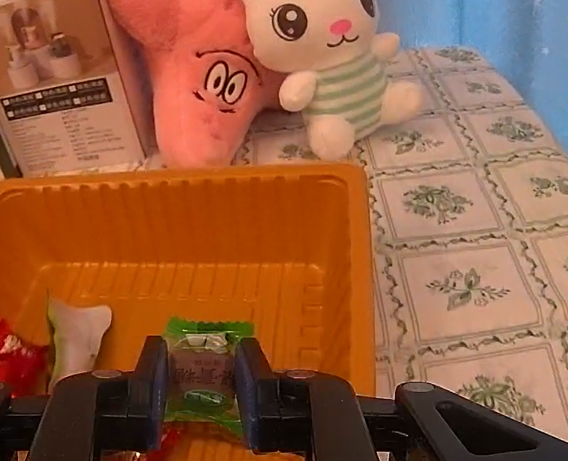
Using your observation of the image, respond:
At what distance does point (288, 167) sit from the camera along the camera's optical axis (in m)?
0.340

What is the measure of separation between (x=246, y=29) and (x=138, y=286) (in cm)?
23.8

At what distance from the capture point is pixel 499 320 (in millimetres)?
320

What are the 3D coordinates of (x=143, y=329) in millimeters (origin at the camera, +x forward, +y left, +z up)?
(344, 92, -66)

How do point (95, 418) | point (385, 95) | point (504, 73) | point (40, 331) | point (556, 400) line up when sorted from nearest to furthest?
point (95, 418) → point (556, 400) → point (40, 331) → point (385, 95) → point (504, 73)

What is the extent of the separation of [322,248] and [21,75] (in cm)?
31.0

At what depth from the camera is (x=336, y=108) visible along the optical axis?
0.438 metres

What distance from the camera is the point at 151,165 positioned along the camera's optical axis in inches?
19.33

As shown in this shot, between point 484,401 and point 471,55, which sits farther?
point 471,55

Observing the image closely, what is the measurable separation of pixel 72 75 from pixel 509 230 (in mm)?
384

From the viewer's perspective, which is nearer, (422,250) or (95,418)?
(95,418)

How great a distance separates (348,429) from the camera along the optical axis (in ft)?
0.256

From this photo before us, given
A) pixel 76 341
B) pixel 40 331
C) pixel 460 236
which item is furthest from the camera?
pixel 460 236

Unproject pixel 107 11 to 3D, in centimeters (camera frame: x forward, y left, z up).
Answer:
(41.4, 14.6, 18.8)

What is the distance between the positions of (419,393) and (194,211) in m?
0.281

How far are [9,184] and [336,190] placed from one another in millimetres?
238

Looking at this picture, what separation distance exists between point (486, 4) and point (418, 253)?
1.410 ft

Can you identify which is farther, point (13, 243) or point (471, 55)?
point (471, 55)

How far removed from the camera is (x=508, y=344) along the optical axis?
1.011 ft

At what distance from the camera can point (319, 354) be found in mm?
316

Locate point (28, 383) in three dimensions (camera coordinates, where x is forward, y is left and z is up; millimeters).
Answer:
(295, 154, -96)

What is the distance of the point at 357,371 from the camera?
0.784 ft

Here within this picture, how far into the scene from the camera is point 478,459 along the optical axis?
0.067 metres
